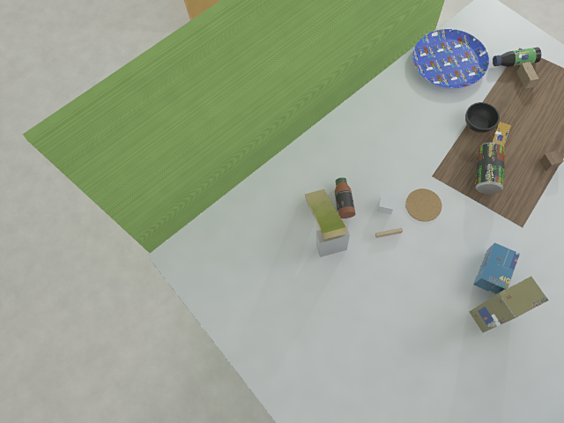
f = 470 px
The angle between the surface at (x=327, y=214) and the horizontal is 40 degrees.
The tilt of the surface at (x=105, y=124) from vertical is 0 degrees.
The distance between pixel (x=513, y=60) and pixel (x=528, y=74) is 6.1 cm.
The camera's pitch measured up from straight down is 23 degrees.
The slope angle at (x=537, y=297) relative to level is 0 degrees.
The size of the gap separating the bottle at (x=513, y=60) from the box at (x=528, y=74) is 1.0 cm.
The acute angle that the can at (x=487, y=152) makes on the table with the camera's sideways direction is 78 degrees.
